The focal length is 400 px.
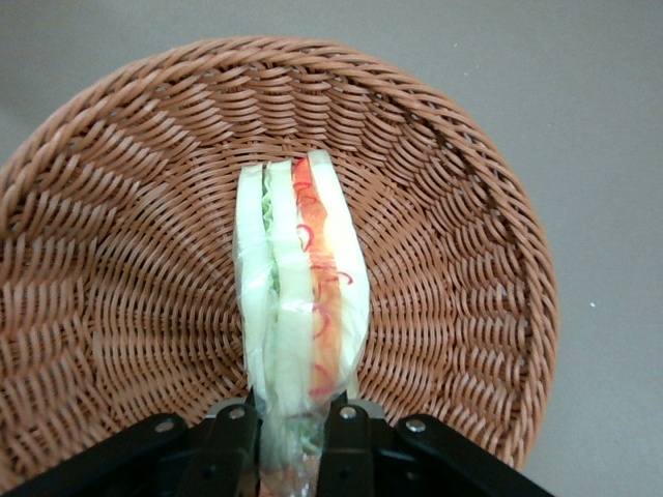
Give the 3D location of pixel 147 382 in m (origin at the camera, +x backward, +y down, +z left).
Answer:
(-0.233, 0.075, 0.109)

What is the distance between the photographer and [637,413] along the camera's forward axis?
28.1 cm

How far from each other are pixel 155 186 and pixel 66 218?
4.8 centimetres

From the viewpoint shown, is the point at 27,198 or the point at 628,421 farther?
the point at 628,421

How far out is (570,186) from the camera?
26.7 centimetres

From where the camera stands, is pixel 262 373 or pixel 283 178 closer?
pixel 262 373

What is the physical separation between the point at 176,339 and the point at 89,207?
0.283 feet

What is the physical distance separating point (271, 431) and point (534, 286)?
5.94 inches

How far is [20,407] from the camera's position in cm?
19.9

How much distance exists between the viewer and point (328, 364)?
0.138 m

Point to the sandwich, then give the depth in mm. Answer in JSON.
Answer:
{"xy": [300, 290], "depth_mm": 150}

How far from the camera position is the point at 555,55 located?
0.858 feet

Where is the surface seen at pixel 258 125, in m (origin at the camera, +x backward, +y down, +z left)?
(-0.224, -0.072, 0.042)

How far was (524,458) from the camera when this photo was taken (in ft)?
0.688

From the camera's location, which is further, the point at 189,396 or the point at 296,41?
the point at 189,396

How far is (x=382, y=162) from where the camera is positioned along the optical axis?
0.235 metres

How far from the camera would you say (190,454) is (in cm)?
10.6

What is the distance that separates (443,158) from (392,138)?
0.030 metres
